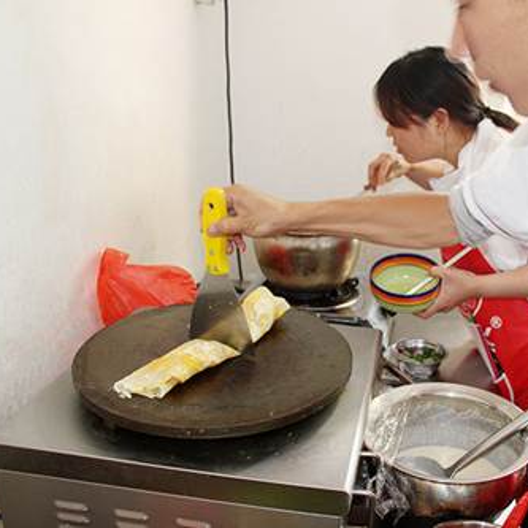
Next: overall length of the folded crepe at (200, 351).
Roughly 0.25 meters
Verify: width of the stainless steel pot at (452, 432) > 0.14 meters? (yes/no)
Yes
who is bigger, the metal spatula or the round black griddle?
The round black griddle
